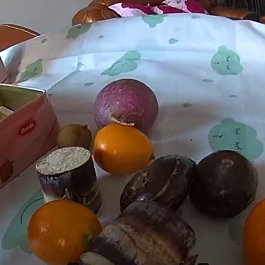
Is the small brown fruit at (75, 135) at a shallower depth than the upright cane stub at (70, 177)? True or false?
false

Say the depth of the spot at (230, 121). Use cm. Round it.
23

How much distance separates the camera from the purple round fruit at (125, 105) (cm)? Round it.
20

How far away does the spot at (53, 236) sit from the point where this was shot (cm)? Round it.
11

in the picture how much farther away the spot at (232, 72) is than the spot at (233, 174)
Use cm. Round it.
20

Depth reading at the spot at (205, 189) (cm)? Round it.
14

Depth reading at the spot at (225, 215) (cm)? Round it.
14

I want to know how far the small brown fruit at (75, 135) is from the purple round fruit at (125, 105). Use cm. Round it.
5

